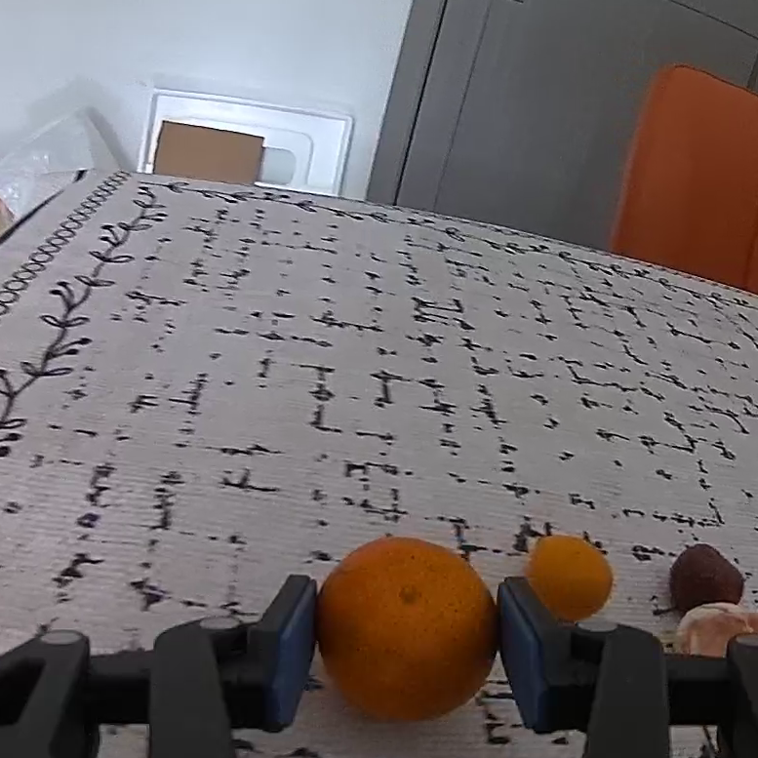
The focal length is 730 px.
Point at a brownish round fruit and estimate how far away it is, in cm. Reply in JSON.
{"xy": [702, 578], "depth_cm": 21.2}
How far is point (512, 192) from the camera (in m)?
1.691
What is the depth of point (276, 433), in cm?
24.3
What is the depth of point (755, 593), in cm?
23.8
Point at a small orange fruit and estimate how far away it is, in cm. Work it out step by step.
Location: (567, 573)
Edge pixels: (536, 542), (601, 608)
Size in the image = sqrt((601 - 536)**2 + (608 - 542)**2) = 93 px
Actual size ~ 2.8 cm
Distance from the camera = focal length * actual size / size in the image = 730 * 2.8 / 93 = 22.0 cm
